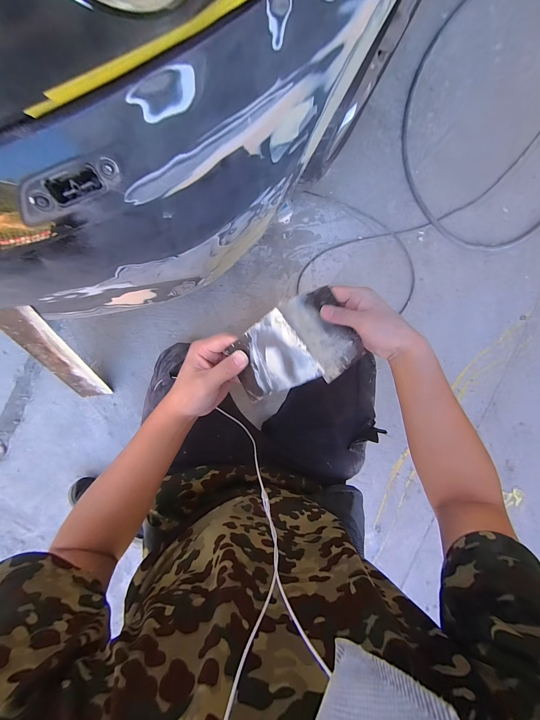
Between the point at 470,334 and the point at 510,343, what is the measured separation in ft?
0.503

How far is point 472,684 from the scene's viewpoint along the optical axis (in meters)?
0.181

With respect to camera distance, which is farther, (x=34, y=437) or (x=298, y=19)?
(x=34, y=437)

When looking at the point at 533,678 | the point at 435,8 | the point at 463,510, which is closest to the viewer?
the point at 533,678

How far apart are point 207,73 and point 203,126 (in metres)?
0.036

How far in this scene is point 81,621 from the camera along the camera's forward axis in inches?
9.73

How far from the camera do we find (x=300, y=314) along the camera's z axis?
37.1 centimetres

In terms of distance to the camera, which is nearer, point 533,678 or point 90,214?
point 533,678

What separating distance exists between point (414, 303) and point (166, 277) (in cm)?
77.2

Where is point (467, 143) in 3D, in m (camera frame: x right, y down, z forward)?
(0.649, -0.709, 0.904)

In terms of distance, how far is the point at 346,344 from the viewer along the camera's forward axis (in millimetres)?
398

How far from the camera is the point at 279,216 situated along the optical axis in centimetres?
82.5

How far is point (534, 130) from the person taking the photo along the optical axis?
3.022 ft

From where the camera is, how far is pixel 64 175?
0.250 meters

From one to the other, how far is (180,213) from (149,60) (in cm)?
12.6

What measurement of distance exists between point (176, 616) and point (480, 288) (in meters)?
1.099

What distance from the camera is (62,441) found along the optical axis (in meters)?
0.768

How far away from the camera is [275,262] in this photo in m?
0.843

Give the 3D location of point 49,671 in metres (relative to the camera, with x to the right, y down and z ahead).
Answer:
(-0.147, 0.208, 0.183)

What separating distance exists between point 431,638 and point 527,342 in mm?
1035

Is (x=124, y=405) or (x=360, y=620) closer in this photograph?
(x=360, y=620)

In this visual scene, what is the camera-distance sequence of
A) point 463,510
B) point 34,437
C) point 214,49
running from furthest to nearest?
point 34,437
point 463,510
point 214,49

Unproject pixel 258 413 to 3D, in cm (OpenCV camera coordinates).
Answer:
(-3.3, 16.2, 83.4)
